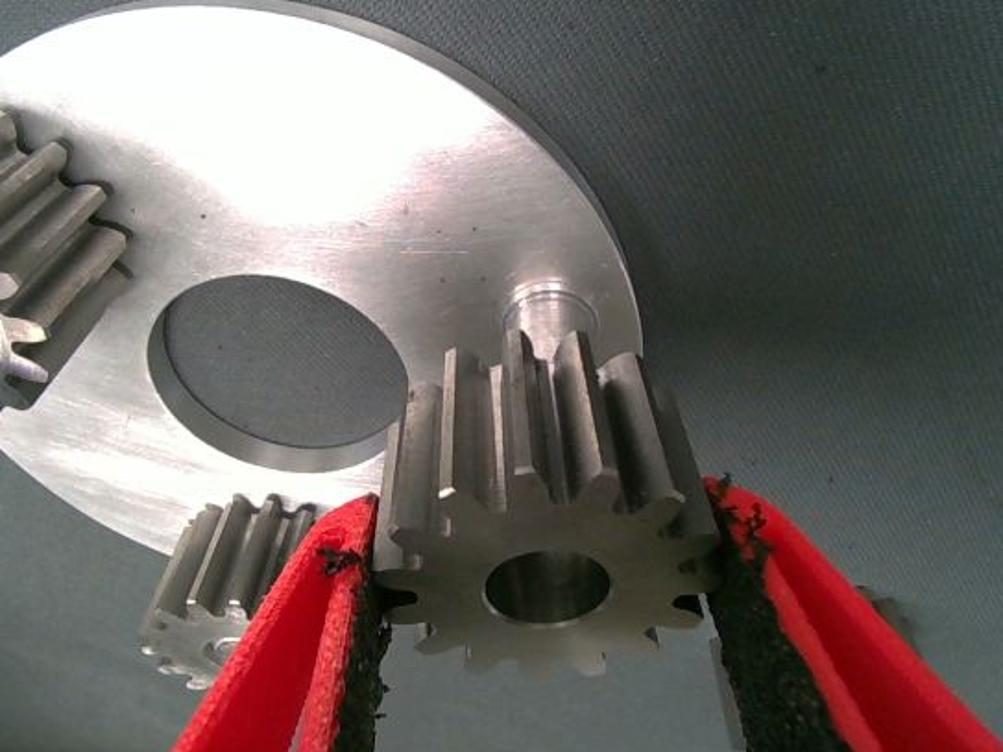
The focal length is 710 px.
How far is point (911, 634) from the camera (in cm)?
19.3
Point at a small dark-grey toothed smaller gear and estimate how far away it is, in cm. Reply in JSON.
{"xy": [233, 549], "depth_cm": 15.0}
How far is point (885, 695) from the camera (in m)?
0.06
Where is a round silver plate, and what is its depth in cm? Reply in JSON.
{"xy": [270, 137], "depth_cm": 10.8}
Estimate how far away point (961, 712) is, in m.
0.06
